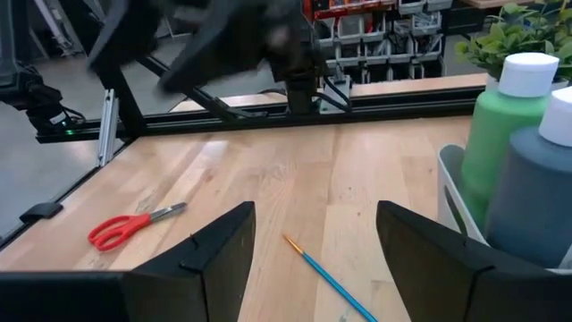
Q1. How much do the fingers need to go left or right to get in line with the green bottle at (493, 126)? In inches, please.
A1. Right 5.2 inches

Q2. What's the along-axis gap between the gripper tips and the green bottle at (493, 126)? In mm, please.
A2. 97 millimetres

